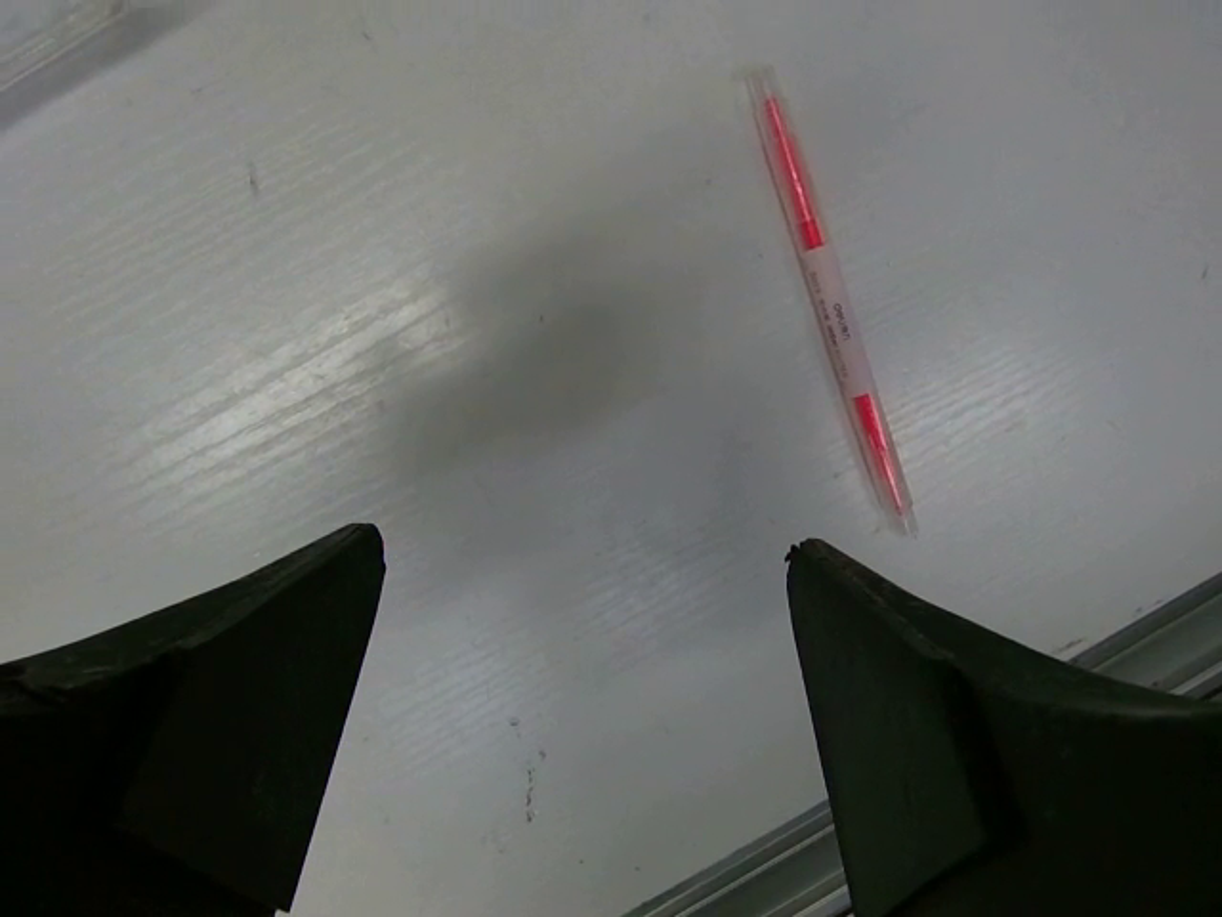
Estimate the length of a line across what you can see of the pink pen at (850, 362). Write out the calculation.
Actual size: about 15.3 cm
Endpoints: (758, 69), (902, 528)
Apparent size = sqrt((902 - 758)^2 + (528 - 69)^2) = 481 px
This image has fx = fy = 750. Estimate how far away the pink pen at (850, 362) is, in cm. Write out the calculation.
Depth = focal length * actual size / apparent size = 750 * 15.3 / 481 = 23.9 cm
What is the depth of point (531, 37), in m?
0.207
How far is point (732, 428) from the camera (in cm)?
23.9
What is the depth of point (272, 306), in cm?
21.1
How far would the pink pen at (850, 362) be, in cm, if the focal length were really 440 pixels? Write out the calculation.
Depth = focal length * actual size / apparent size = 440 * 15.3 / 481 = 14.0 cm
